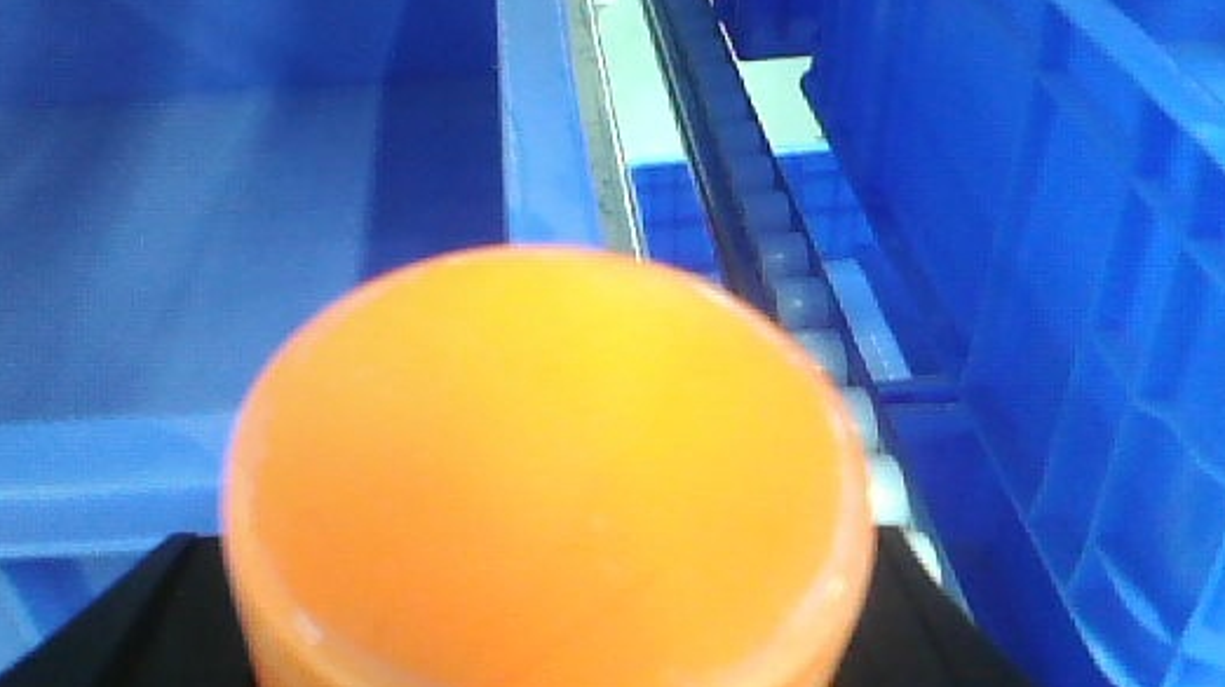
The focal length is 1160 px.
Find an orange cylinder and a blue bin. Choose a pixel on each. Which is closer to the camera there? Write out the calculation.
Orange cylinder: pixel (550, 538), depth: about 7.6 cm
Blue bin: pixel (1050, 85), depth: about 33.5 cm
Comparison: 7.6 < 33.5
Answer: orange cylinder
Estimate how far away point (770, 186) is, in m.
0.555
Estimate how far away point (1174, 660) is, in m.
0.300
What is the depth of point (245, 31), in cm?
60.5
